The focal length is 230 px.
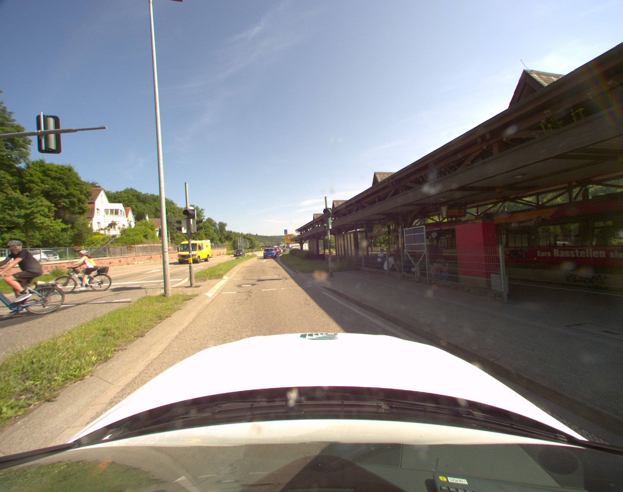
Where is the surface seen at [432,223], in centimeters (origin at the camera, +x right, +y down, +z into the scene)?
(1061, -188, 2111)

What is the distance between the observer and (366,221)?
14.6 m

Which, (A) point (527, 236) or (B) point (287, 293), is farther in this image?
(A) point (527, 236)

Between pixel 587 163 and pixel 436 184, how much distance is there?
123 inches

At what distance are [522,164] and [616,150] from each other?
5.17 ft

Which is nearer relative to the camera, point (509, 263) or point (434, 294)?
point (434, 294)

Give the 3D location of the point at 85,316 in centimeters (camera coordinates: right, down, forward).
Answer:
(-577, 177, 585)

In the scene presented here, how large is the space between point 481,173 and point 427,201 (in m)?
3.31

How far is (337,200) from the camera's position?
27092 millimetres

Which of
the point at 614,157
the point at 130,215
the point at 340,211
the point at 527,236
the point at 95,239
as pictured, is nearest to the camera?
the point at 614,157

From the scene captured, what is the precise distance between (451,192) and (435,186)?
0.84m

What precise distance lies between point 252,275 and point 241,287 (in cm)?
432

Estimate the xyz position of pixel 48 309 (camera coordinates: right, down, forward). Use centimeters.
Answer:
(-720, 173, 627)

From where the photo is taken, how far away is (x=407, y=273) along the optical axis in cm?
920

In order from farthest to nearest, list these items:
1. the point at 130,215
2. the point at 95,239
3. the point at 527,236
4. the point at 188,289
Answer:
the point at 130,215 > the point at 95,239 > the point at 527,236 > the point at 188,289

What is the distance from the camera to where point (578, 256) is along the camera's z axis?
11236mm

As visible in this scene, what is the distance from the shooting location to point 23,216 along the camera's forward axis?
1805 cm

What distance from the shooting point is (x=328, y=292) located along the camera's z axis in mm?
7602

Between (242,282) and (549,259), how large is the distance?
1586cm

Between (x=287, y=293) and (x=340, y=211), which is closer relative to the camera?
(x=287, y=293)

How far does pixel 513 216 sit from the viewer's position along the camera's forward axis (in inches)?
551

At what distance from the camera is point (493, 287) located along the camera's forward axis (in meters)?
5.68

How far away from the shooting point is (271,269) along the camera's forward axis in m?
16.2
